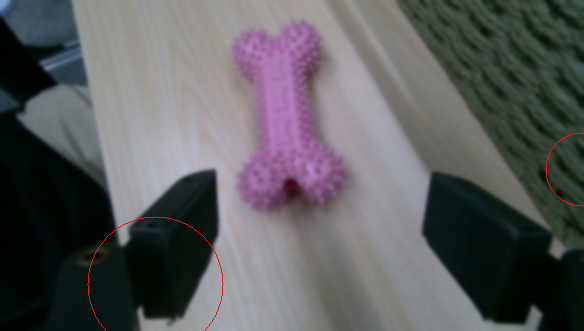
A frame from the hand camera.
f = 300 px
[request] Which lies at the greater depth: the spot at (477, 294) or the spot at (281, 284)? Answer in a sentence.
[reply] The spot at (281, 284), it's more distant.
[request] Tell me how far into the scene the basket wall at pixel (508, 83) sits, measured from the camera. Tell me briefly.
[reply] 14.7 cm or so.
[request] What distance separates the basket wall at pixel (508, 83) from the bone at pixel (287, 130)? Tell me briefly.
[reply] Roughly 11.3 cm in a straight line.
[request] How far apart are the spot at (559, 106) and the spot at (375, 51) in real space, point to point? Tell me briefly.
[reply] Somewhere around 11.0 cm.
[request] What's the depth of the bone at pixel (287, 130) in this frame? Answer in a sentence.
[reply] I'd estimate 16.1 cm.
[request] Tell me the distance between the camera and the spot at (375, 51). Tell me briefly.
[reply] 20.4 cm, roughly.
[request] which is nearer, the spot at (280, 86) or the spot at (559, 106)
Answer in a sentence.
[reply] The spot at (559, 106) is closer to the camera.
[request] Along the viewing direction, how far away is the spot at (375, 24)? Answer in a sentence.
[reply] It's about 21.1 cm away.
